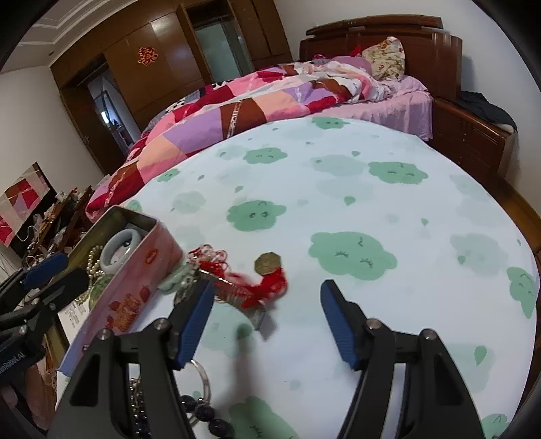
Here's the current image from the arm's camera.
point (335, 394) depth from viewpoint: 8.8 cm.
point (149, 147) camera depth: 75.2 cm.
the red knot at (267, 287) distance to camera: 14.5 cm.
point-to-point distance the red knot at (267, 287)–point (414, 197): 16.2 cm.
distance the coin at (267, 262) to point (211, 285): 6.5 cm.
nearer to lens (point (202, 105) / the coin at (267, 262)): The coin at (267, 262).
